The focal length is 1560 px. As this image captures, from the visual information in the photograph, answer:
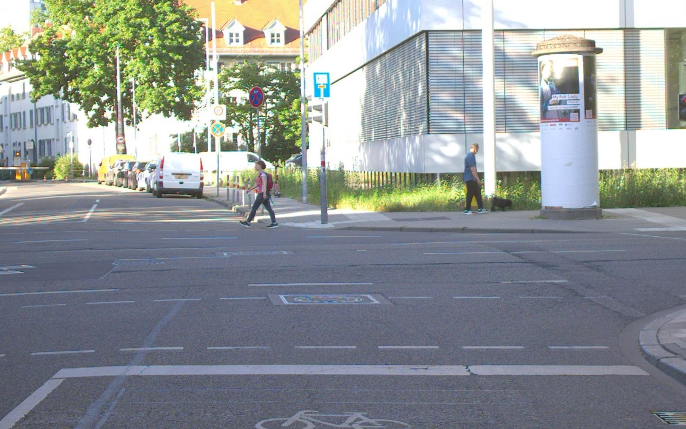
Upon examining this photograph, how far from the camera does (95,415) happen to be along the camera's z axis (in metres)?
9.53

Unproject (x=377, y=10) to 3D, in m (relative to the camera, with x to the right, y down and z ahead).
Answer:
(1.40, -8.31, 64.13)

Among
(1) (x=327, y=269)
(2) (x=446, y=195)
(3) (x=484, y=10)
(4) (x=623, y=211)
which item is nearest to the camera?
(1) (x=327, y=269)

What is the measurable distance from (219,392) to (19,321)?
560cm

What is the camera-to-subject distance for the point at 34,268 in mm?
22753

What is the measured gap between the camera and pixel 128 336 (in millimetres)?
13779

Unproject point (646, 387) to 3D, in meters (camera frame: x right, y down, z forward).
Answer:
(2.12, 1.20, 10.89)

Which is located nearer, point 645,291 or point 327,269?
point 645,291

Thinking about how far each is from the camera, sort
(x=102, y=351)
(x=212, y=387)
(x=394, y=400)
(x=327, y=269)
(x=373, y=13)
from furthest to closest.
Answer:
(x=373, y=13)
(x=327, y=269)
(x=102, y=351)
(x=212, y=387)
(x=394, y=400)

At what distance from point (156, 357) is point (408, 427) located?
3.65 m

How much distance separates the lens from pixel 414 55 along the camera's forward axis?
53.0 meters

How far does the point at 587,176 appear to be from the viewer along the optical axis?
118 feet

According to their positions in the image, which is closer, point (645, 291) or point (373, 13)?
point (645, 291)

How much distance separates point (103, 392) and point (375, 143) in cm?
5344

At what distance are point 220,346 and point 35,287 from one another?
7006mm

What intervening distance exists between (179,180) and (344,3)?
17650 mm

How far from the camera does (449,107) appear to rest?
47.0 m

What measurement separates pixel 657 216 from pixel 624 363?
2485 centimetres

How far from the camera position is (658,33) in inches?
1869

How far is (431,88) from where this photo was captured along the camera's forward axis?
49094 millimetres

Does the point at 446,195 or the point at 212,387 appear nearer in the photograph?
the point at 212,387

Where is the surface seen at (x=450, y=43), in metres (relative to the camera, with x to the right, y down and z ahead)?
(3.22, -5.12, 46.91)

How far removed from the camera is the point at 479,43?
4696 cm
